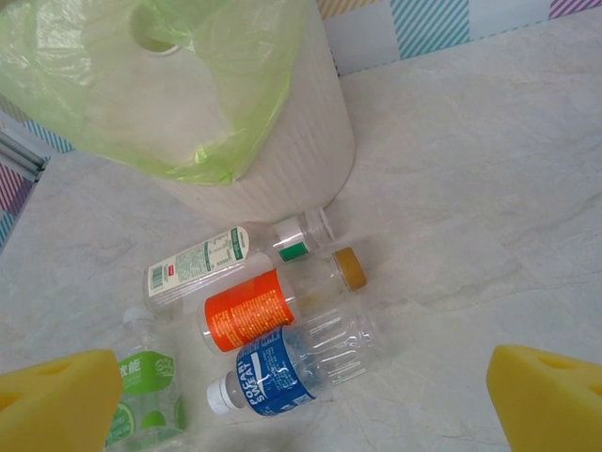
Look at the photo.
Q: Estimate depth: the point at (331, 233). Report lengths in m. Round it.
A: 0.37 meters.
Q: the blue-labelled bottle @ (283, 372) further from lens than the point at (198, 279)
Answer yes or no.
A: No.
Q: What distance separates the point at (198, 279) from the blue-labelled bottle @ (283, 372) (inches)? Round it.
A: 5 inches.
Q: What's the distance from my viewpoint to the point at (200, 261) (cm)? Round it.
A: 37 centimeters.
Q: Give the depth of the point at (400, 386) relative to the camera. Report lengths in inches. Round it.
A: 12 inches.
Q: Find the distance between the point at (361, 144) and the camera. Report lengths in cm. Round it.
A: 45 centimeters.
